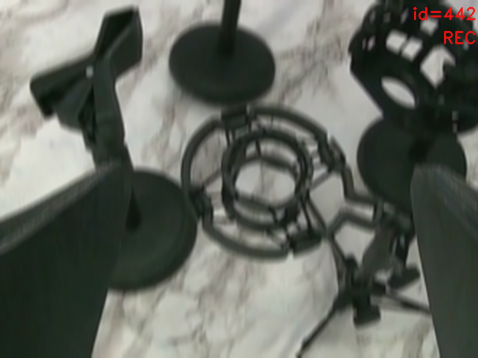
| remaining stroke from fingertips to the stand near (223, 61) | 32.9 cm |
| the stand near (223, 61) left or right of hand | Left |
